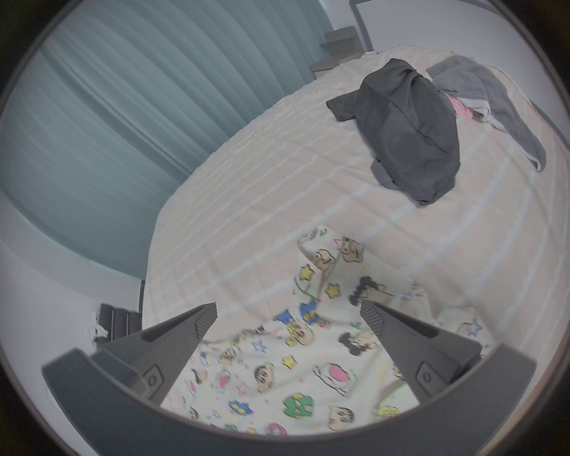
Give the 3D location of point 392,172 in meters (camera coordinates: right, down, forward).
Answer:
(0.176, -0.091, 0.210)

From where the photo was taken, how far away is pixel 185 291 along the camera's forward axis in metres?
0.38

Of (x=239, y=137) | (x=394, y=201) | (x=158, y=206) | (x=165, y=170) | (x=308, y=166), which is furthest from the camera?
(x=158, y=206)

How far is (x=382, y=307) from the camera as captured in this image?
6.8 centimetres

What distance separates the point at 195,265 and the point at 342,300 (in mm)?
407

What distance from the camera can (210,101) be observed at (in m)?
0.80

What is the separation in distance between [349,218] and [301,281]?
131 mm

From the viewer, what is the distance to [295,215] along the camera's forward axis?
0.31 metres

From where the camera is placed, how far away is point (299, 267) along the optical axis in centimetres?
21.2

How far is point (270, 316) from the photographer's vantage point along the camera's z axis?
9.23 inches

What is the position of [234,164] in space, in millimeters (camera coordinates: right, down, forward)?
(-205, -258, 584)

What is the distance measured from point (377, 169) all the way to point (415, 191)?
0.283 ft

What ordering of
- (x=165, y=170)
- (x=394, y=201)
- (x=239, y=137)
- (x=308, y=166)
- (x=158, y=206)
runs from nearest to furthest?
(x=394, y=201) → (x=308, y=166) → (x=239, y=137) → (x=165, y=170) → (x=158, y=206)

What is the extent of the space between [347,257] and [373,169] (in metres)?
0.18

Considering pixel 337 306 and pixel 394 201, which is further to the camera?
pixel 394 201

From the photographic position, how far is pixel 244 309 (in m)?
0.27

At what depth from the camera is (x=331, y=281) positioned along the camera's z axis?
0.21 meters

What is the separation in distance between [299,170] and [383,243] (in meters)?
0.26

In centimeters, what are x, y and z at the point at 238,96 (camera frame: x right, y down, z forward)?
(-32.8, -93.0, 85.3)

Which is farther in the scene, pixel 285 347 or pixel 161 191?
pixel 161 191

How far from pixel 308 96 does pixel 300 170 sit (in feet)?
1.78

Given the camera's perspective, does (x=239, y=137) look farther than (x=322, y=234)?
Yes

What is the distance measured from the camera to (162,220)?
2.685 ft
